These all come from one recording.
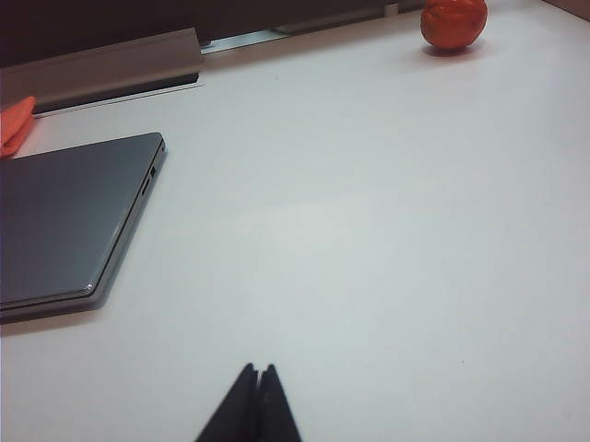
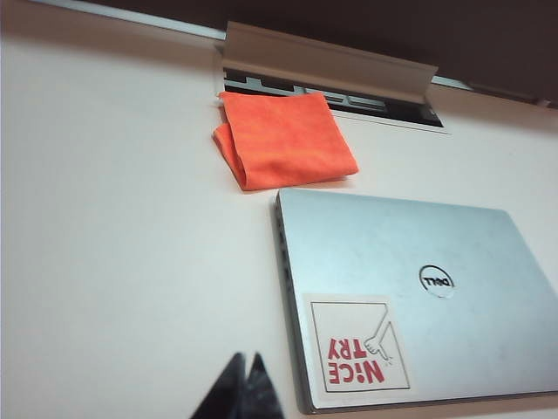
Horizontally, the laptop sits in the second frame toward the right.
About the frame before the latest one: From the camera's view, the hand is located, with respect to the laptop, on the right.
